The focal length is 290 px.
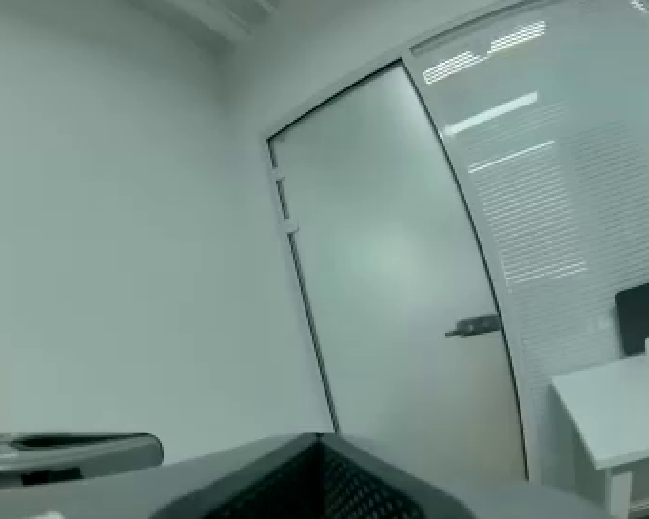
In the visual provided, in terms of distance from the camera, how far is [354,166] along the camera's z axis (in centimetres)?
133.9

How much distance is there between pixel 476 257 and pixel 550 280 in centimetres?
28.6

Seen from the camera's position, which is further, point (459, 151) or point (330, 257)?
point (330, 257)

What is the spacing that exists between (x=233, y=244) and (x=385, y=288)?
83.8cm

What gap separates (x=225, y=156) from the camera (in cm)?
170.5

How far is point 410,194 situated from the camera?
1.193 m

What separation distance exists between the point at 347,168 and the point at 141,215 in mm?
963

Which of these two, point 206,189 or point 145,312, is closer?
point 145,312

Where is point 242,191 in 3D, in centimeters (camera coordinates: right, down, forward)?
(-48.9, -41.8, 169.2)

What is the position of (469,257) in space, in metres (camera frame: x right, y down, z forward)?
(0.558, -0.016, 1.049)

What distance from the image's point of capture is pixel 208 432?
1010 mm

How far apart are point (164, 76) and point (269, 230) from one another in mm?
1192

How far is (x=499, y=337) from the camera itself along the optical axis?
3.143 ft

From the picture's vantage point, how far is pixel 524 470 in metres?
0.815

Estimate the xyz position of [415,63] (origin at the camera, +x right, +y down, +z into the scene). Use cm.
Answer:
(42.0, -91.9, 120.0)

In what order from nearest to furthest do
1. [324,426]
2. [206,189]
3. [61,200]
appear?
[61,200] → [324,426] → [206,189]

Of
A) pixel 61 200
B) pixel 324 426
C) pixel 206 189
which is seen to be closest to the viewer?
pixel 61 200

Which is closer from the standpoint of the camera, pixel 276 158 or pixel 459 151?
pixel 459 151

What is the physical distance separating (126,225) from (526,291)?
1595 millimetres

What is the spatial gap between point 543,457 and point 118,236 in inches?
74.78

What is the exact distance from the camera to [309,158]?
4.867 feet

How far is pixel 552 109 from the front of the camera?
899mm

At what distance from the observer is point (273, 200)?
155.3cm
